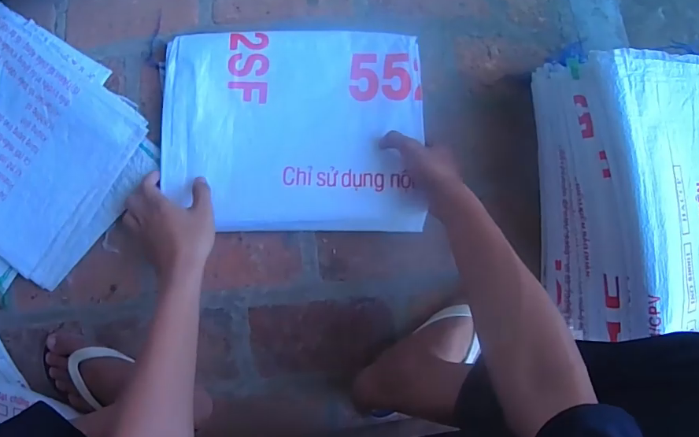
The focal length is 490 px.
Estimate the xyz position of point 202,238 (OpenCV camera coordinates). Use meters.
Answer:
(-0.160, 0.020, 0.513)

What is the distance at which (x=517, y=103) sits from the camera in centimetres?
70.0

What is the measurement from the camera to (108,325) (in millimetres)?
595

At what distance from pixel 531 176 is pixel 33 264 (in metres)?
0.734

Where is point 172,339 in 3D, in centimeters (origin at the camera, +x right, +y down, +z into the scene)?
(-16.5, 11.1, 42.0)

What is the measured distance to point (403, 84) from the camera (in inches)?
24.71

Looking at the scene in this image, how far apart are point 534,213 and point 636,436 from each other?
1.534 ft

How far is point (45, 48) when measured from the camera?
21.62 inches

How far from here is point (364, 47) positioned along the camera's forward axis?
0.630 m

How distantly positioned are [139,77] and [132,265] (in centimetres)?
26.4

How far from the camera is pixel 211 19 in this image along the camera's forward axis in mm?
635

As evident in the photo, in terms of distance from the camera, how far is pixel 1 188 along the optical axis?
55.0 cm

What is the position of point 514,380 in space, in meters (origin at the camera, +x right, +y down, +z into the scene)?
(0.136, 0.124, 0.358)

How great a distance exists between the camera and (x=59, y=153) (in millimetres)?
570

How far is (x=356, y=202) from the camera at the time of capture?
2.025 ft
